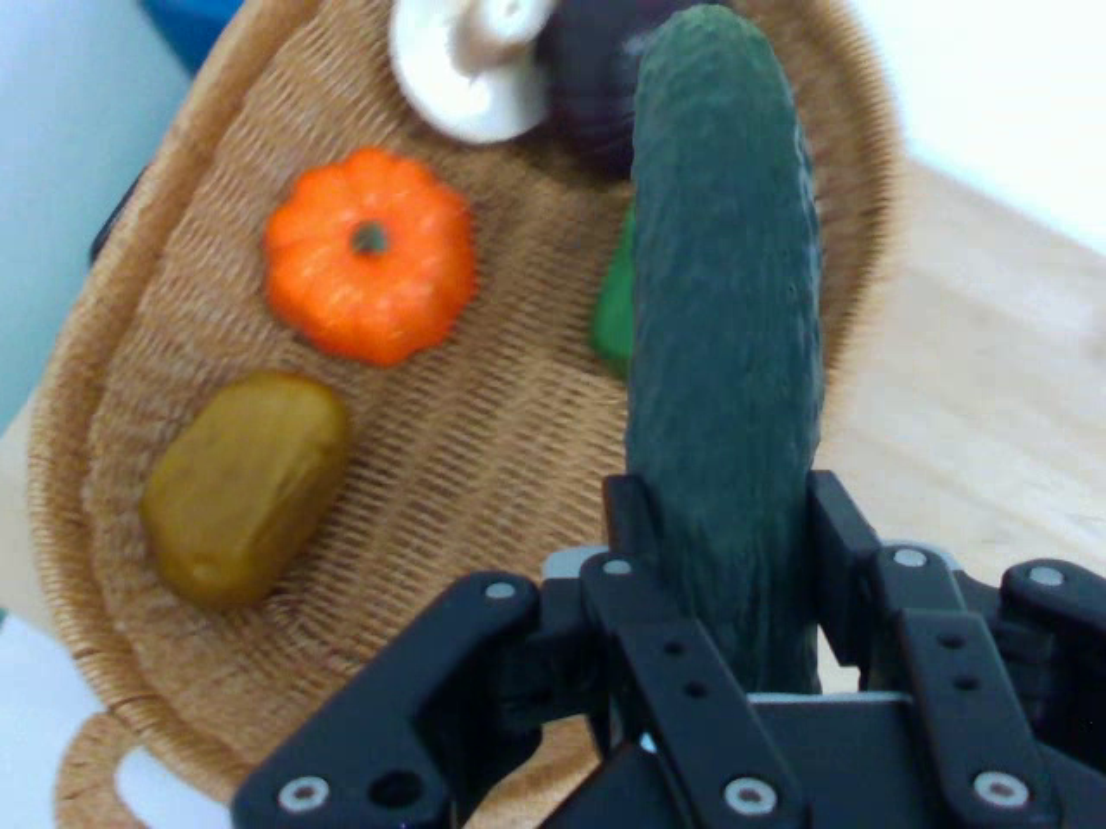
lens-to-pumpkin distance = 15.2 in.
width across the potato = 2.4 in.
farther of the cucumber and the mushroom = The mushroom.
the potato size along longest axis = 3.6 in.
